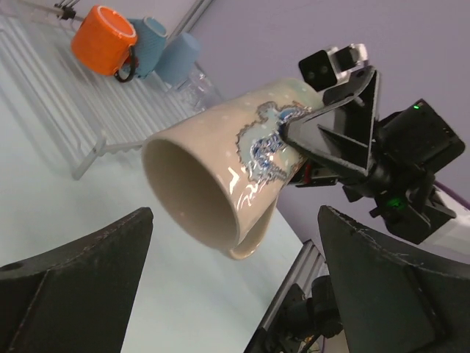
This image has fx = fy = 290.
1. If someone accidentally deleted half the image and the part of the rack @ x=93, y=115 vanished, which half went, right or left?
left
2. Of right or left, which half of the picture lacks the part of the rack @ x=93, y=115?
right
